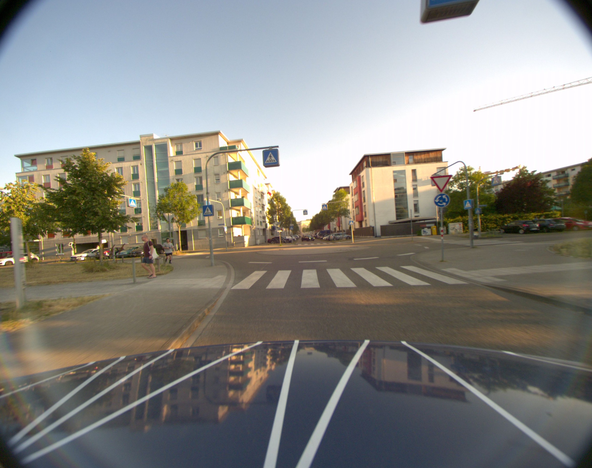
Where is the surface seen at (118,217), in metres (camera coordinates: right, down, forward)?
(-9.88, -1.06, 11.48)

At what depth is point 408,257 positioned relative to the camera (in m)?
12.2

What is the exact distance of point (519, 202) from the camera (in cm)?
3022

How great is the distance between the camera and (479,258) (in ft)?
32.9

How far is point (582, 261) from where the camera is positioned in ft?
24.0

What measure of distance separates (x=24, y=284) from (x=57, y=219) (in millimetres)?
3269

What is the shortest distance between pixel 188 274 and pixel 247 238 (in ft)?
78.3

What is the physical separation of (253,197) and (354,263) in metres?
32.7

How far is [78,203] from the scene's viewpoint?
34.9 ft

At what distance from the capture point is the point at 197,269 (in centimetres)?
1144

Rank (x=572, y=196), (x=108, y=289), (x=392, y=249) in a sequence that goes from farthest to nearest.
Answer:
(x=572, y=196), (x=392, y=249), (x=108, y=289)

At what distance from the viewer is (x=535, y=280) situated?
577cm

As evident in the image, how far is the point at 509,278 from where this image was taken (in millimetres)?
6240

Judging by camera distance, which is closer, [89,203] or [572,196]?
[89,203]

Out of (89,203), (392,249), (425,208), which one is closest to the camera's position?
(89,203)

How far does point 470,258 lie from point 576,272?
14.1 feet

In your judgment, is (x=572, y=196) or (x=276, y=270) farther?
(x=572, y=196)

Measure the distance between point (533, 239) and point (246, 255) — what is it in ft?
81.6

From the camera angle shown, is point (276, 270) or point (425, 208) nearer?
point (276, 270)

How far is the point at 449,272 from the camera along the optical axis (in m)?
7.87

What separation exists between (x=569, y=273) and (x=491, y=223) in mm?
29063

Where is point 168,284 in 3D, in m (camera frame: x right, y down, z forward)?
(-4.72, 1.77, 7.61)

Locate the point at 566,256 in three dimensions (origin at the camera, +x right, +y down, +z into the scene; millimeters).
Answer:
(10753, 804, 8282)
